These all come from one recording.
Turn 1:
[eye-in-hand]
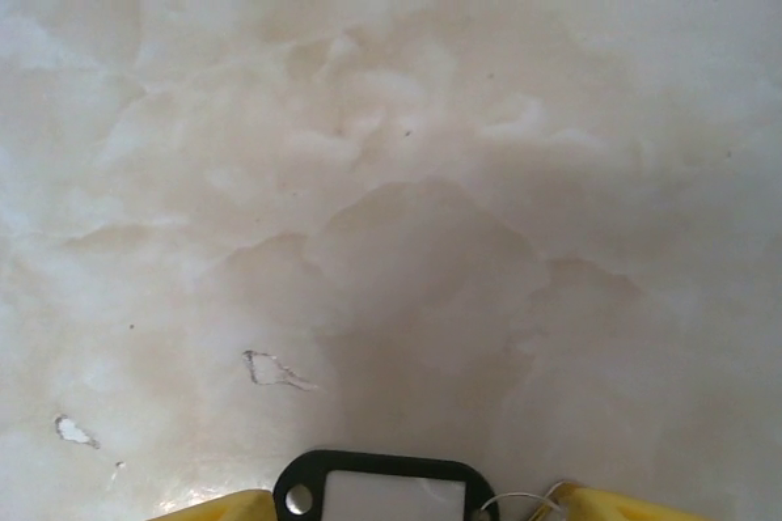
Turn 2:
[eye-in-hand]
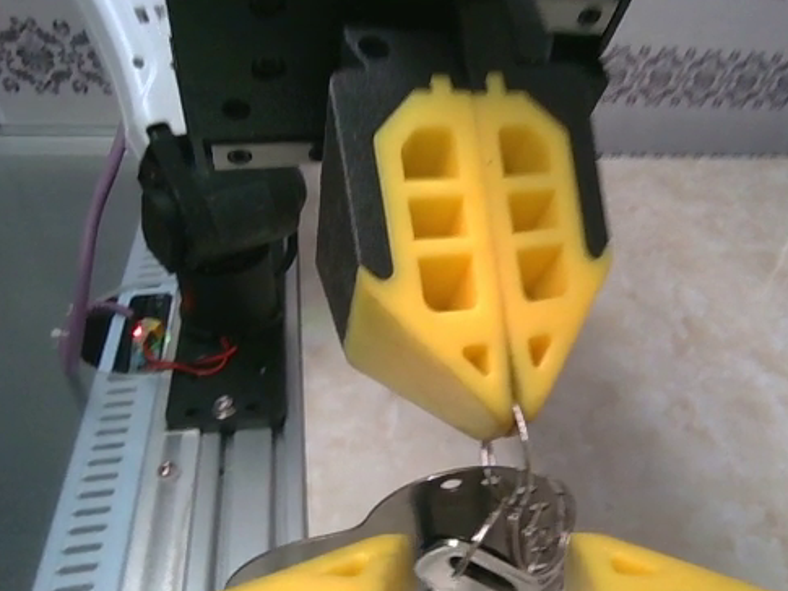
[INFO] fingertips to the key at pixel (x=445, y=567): 0.007 metres to the left, 0.012 metres down and 0.010 metres forward.
